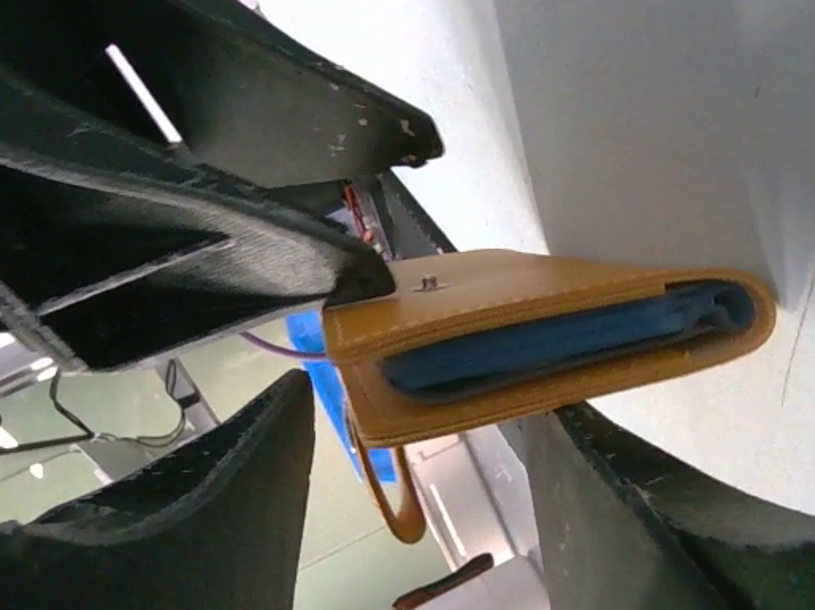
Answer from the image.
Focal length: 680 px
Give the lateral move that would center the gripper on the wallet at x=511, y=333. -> 1.6 cm right
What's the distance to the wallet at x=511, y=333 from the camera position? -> about 11.8 cm
